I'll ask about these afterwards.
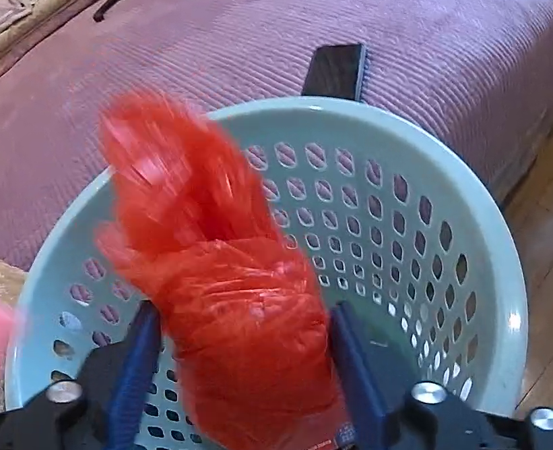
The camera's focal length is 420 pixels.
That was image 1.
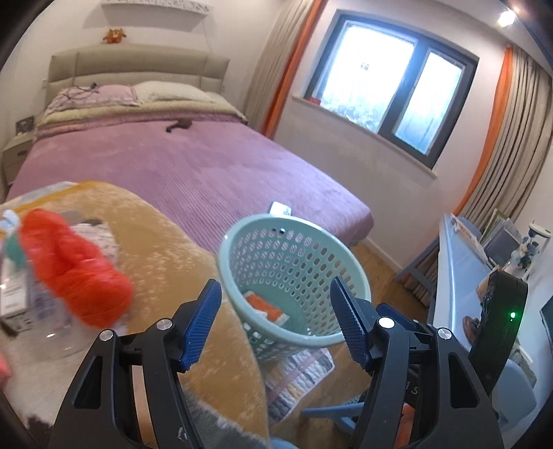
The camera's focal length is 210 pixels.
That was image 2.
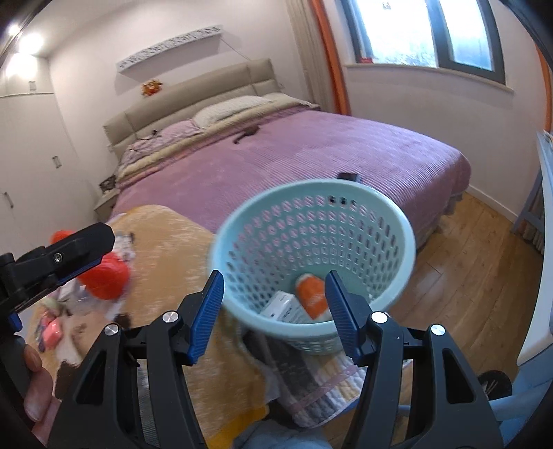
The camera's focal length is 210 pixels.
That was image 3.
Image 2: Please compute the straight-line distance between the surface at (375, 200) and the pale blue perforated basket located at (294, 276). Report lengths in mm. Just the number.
1524
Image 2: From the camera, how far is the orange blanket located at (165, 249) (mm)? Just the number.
236
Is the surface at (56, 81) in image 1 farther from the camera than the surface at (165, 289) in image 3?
yep
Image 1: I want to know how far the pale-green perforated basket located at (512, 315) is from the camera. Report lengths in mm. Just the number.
137
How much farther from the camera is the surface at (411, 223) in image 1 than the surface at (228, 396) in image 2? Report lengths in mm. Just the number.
92
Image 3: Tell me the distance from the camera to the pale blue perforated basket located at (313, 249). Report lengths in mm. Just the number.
436
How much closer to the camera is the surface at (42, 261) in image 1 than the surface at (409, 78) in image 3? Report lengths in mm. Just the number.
916
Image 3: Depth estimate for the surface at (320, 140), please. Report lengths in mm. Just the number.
1000
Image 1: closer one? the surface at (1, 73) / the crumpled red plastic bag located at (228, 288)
crumpled red plastic bag located at (228, 288)
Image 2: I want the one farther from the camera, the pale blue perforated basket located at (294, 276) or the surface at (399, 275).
surface at (399, 275)
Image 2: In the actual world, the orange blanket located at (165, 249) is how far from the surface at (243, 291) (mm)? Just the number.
295
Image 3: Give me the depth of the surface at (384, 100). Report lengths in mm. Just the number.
1515
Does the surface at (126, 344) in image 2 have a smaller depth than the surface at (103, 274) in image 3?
yep
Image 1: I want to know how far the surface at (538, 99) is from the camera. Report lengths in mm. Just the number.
621
